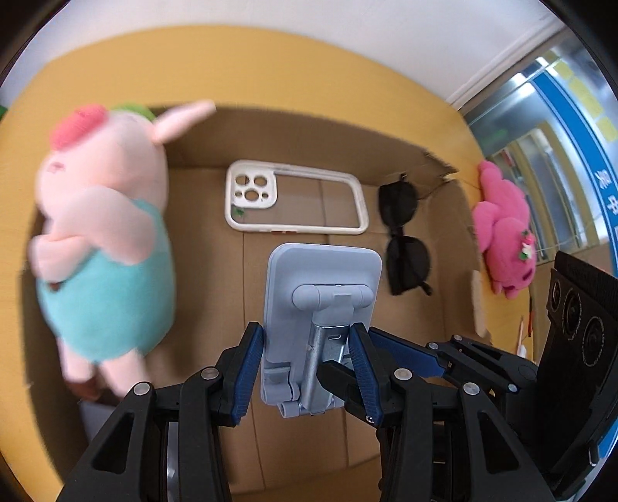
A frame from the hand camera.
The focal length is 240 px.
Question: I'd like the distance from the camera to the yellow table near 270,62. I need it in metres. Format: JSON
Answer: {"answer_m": 0.306}

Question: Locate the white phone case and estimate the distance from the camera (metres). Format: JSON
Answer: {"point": [295, 197], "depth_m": 0.237}

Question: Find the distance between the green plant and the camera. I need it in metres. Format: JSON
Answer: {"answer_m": null}

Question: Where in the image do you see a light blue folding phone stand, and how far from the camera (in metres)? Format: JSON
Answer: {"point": [322, 309], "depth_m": 0.114}

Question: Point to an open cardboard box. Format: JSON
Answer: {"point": [443, 170]}

